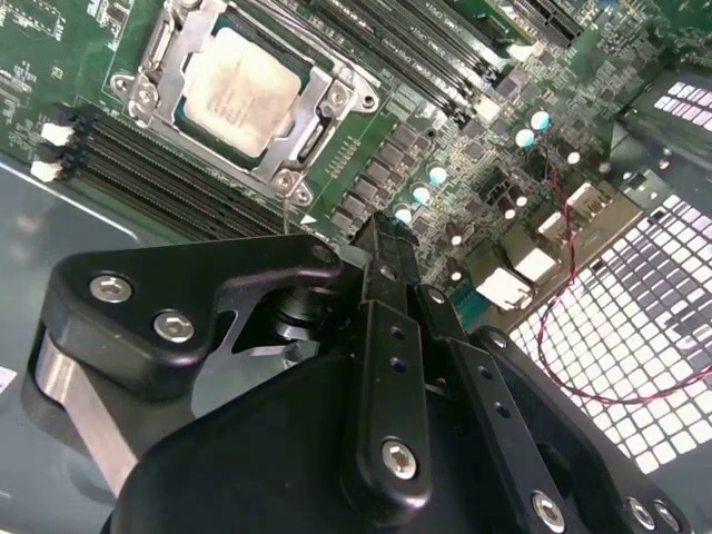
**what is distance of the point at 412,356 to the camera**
It's 8.7 cm away.

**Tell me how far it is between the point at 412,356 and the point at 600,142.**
Roughly 17.1 cm.

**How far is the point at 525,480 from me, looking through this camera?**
Maybe 6.8 cm.

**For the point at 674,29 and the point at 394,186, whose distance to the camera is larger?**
The point at 394,186 is deeper.

